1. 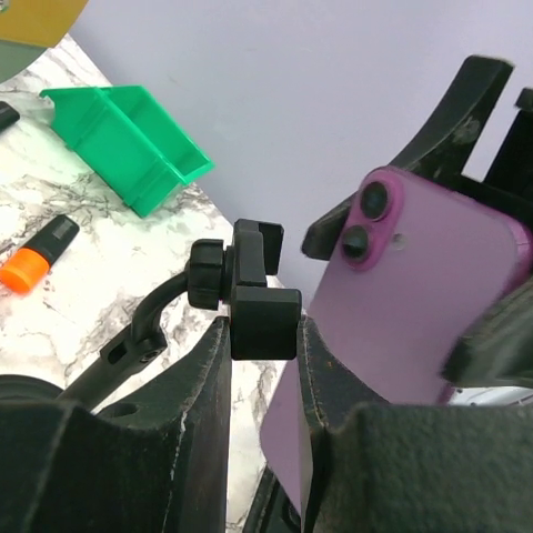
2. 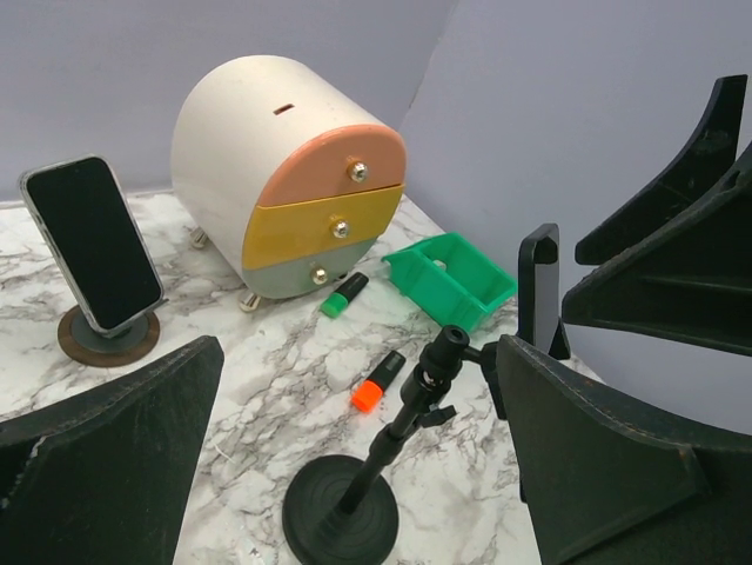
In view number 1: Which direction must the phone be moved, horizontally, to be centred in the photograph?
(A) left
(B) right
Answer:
A
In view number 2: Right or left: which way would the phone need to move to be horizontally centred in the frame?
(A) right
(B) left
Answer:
A
